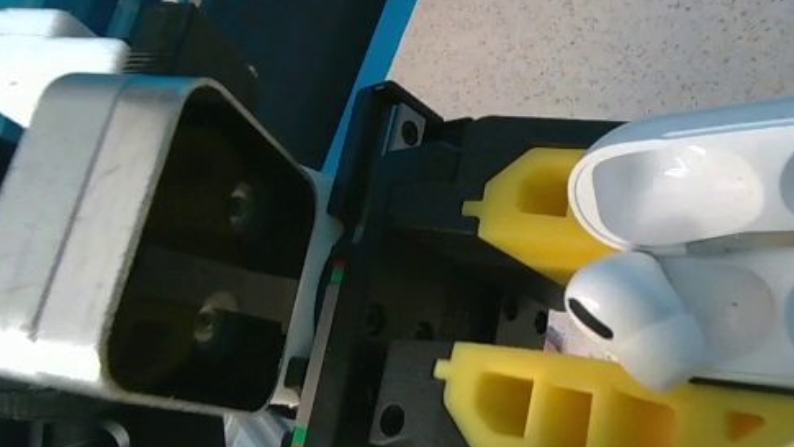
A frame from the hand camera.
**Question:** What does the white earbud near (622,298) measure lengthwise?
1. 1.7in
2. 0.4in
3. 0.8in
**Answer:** 3

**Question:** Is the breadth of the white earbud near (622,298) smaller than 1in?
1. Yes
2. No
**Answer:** 1

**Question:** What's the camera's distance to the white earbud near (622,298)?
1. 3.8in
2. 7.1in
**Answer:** 1

